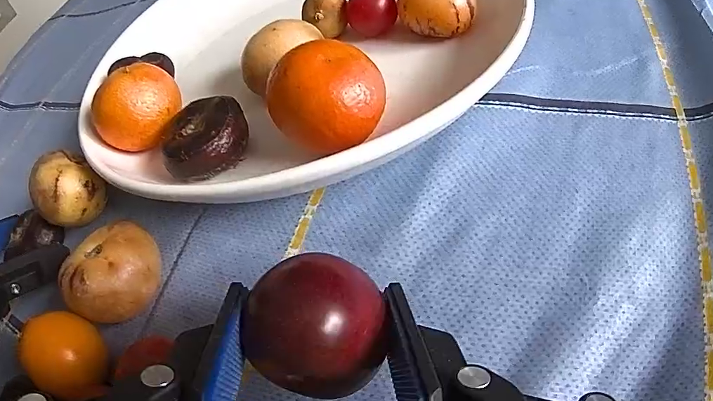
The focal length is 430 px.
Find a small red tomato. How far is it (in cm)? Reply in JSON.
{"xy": [371, 10], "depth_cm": 20.9}
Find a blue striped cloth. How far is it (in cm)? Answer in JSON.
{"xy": [648, 218], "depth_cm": 12.4}
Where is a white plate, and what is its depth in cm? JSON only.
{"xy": [203, 22], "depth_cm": 29.3}
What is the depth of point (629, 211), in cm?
13.0
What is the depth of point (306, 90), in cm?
15.2
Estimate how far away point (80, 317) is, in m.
0.150
